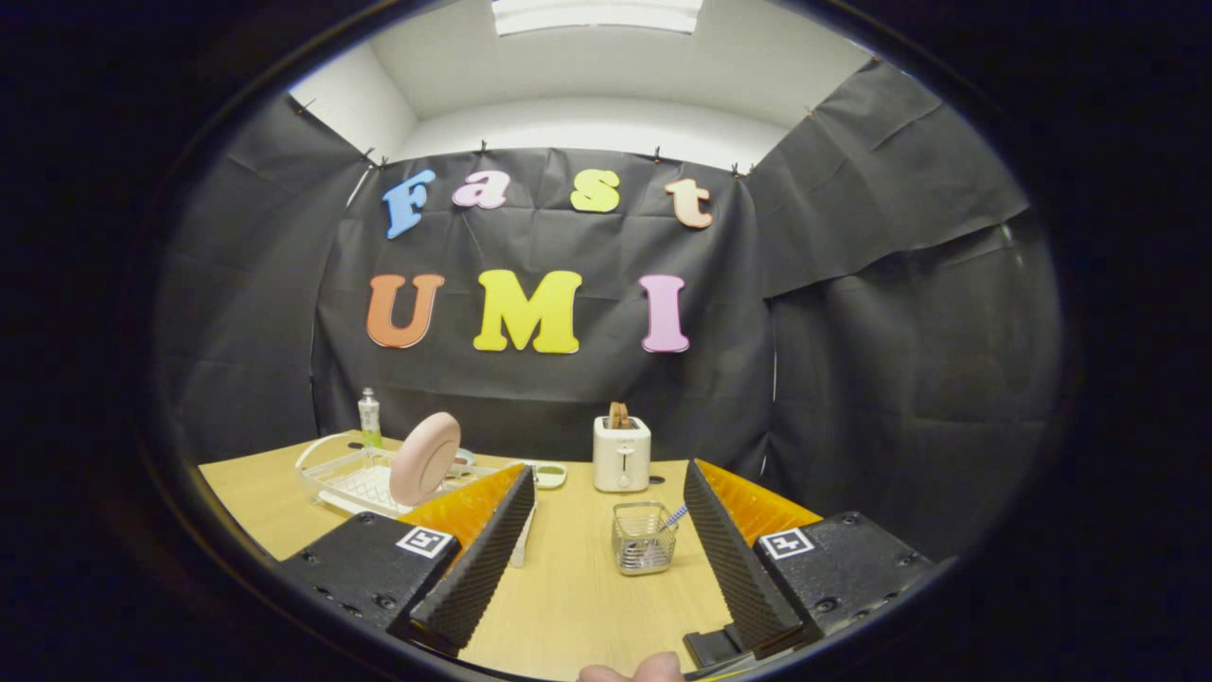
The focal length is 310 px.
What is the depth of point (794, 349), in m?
0.93
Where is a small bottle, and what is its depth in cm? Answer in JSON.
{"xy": [367, 418], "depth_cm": 57.7}
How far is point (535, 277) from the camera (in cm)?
99.7
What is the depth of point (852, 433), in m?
0.62
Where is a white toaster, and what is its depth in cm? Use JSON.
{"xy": [622, 453], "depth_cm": 61.4}
